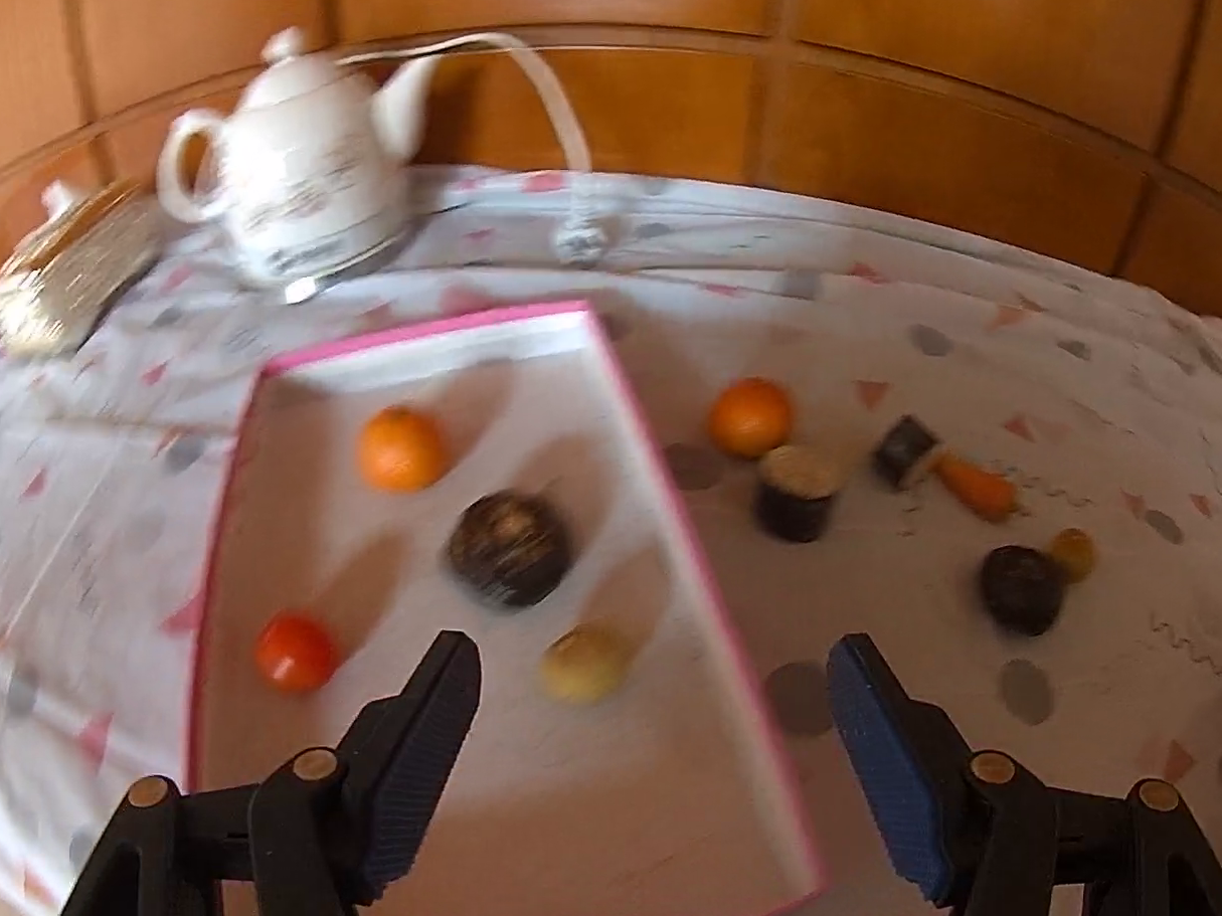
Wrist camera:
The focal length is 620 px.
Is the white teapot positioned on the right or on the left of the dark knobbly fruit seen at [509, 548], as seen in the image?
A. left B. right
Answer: A
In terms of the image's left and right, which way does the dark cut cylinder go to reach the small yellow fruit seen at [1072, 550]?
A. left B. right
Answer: B
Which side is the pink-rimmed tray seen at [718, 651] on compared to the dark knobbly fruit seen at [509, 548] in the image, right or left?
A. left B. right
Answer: B
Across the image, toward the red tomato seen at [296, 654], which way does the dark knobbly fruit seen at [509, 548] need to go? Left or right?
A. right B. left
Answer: B
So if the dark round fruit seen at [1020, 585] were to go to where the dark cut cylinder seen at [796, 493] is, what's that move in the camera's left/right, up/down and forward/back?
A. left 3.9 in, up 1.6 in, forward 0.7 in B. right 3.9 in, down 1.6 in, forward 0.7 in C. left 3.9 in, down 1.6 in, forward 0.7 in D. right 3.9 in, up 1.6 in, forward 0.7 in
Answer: A
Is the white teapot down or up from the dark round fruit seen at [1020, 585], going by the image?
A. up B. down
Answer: A
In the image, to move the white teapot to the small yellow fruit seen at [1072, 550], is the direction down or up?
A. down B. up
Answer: A
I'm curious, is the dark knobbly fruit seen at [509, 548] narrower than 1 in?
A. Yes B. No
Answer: B
